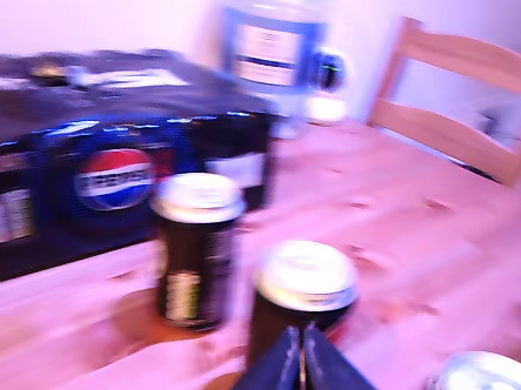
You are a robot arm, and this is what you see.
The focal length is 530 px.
Prompt: For a 28mm opening, is the can @ (198, 207) narrow enough? Write 1 for yes and 0 for no.
Response: 0

Prompt: The can @ (198, 207) length? No need to be exact.
Response: 121mm.

